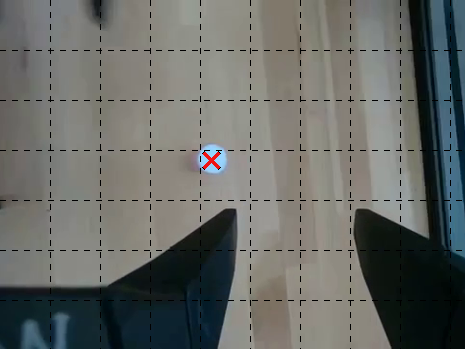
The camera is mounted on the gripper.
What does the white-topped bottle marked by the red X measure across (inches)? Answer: 1.1 inches
